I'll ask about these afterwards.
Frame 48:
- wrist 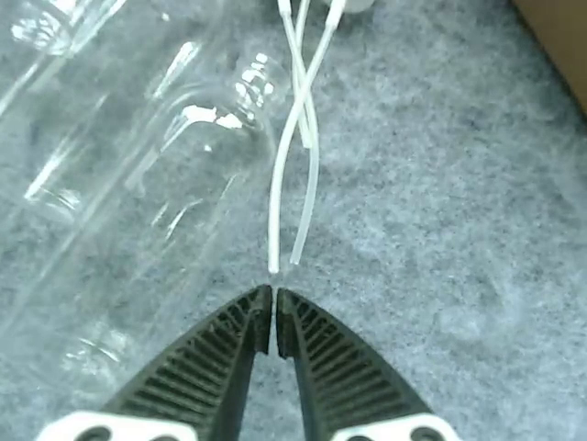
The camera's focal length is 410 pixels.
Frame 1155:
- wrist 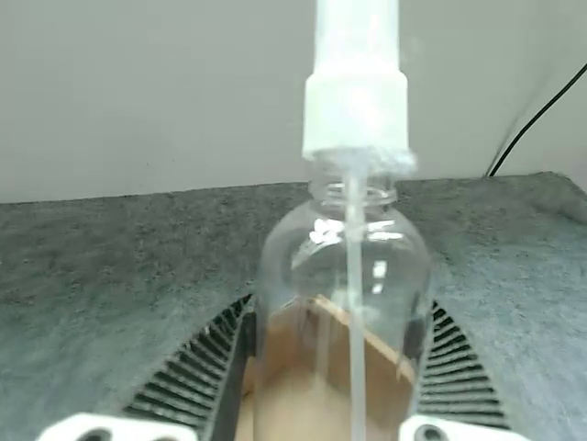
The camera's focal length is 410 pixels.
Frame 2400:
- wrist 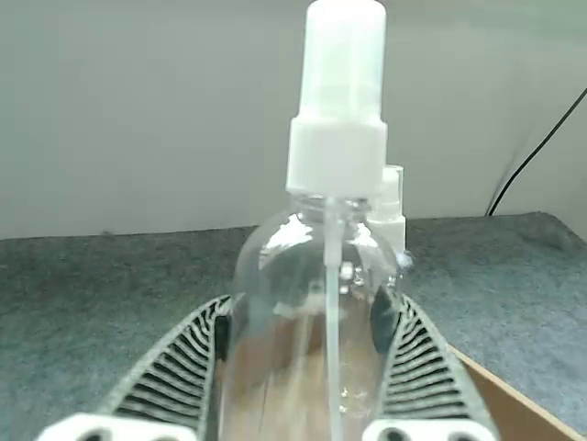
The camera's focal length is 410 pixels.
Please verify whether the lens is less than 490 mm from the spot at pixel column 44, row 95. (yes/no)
Yes
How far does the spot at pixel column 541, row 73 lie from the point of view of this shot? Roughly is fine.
411 mm
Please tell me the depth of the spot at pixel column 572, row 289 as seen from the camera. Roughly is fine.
384 mm
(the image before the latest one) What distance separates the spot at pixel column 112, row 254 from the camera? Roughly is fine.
261 mm
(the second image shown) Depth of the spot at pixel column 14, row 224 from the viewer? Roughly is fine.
271 mm
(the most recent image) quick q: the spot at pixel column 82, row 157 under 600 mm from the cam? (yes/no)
Yes
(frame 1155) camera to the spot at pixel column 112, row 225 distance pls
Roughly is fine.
283 mm
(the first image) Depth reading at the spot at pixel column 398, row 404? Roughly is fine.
84 mm
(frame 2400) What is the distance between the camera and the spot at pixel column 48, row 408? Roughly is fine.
235 mm
